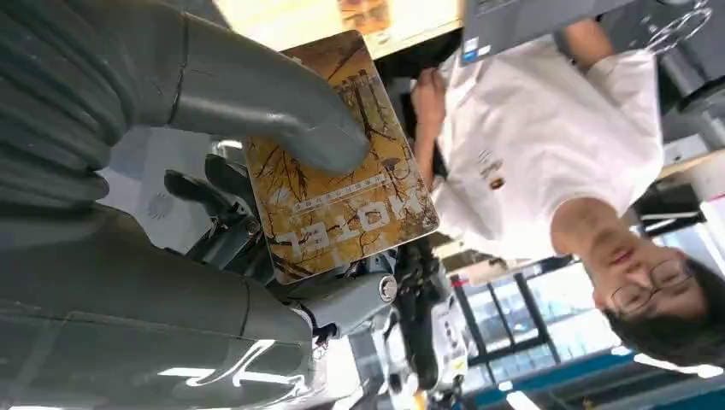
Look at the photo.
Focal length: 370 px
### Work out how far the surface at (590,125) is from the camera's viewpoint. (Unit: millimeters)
798

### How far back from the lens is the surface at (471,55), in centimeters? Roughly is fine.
59

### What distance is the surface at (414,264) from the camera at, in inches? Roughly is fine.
80

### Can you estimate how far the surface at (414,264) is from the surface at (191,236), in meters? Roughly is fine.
1.20

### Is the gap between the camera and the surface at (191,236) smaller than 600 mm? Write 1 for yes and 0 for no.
0

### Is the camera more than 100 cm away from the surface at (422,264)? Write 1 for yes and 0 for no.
1

